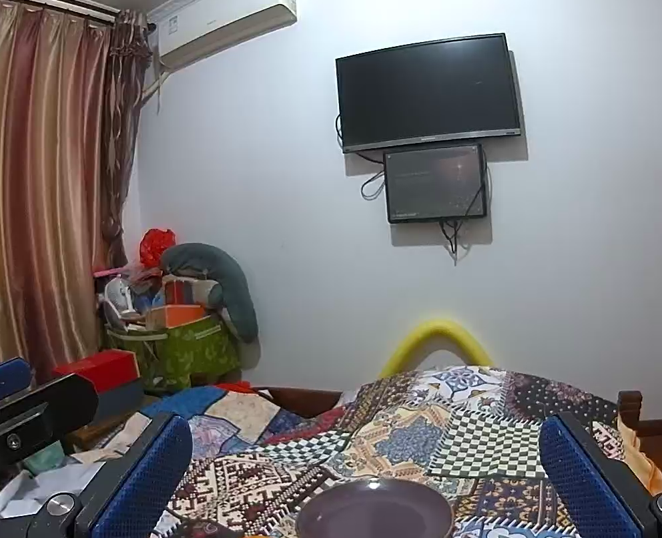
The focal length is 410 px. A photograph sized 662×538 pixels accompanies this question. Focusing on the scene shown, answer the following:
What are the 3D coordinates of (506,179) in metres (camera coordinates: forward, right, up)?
(1.477, 0.670, 0.356)

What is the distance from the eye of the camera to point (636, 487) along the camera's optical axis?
0.196 ft

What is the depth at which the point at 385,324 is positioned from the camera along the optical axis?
1743 millimetres

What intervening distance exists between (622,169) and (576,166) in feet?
0.65

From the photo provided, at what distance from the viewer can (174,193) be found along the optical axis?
2153 millimetres

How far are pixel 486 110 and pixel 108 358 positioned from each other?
1605 mm

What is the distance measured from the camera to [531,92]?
1.39m

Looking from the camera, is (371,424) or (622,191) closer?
(371,424)

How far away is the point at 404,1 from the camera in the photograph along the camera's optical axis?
1.54 m

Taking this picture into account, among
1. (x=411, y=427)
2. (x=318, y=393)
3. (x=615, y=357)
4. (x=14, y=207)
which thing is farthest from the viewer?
(x=14, y=207)

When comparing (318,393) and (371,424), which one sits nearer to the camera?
(371,424)

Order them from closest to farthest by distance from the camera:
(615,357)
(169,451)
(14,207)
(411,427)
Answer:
1. (169,451)
2. (411,427)
3. (615,357)
4. (14,207)

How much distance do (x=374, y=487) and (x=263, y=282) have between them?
151.9 centimetres

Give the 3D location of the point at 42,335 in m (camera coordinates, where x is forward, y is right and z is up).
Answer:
(1.598, -1.381, -0.278)

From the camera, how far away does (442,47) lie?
144.0 cm

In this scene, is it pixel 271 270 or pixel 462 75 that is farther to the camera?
pixel 271 270

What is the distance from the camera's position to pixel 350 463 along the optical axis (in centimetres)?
61.9

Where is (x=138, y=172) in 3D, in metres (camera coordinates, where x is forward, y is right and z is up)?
(2.269, -1.168, 0.597)

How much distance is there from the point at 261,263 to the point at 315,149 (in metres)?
0.59

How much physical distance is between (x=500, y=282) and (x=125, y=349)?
170.1 centimetres

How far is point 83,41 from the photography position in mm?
1816

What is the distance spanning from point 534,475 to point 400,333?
4.036 feet

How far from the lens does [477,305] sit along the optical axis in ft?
5.17
